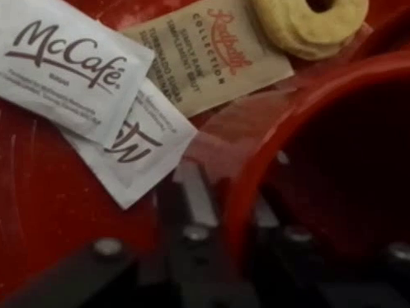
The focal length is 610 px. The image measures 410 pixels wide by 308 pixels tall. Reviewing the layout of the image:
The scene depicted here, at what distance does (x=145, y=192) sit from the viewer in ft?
0.813

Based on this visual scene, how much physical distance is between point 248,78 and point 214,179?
0.335 feet

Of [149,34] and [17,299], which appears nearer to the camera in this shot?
[17,299]

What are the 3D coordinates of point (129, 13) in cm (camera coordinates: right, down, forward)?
(-3.1, -5.8, 24.8)

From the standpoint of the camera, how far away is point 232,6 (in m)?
0.253

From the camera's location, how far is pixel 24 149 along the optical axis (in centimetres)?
23.8

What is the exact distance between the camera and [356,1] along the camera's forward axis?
252 millimetres

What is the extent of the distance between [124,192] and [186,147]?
0.034m

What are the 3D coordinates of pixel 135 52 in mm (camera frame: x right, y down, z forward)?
(-28, -41, 241)

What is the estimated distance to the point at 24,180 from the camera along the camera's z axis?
238mm

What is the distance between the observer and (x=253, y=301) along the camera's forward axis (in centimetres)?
10.3

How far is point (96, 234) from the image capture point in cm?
24.5

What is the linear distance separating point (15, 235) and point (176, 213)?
0.111 meters

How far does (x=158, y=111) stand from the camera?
24.6 centimetres

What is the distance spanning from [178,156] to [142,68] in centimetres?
3.9

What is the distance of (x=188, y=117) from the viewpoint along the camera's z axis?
0.254 metres

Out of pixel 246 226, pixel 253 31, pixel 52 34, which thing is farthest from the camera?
pixel 253 31

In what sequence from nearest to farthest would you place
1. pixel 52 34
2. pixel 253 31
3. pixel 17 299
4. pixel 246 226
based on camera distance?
pixel 17 299
pixel 246 226
pixel 52 34
pixel 253 31

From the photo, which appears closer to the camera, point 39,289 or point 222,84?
point 39,289

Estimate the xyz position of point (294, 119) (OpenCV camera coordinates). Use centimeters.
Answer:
(2.0, -0.8, 14.4)

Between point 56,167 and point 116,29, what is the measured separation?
0.062m

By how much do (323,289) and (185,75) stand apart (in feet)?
0.506

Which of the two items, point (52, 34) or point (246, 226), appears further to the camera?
point (52, 34)
